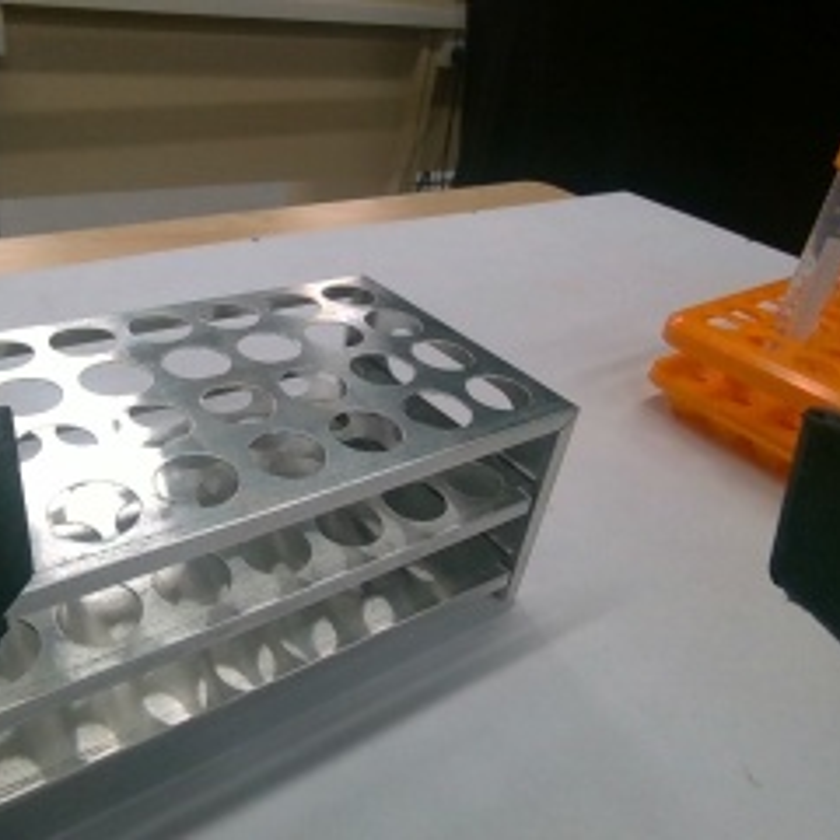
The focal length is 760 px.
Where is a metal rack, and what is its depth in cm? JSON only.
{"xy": [288, 453], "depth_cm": 17.9}
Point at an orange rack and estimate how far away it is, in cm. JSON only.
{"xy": [736, 376], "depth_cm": 32.0}
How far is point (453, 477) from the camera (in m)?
0.222
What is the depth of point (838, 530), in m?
0.083
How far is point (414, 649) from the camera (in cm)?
22.8
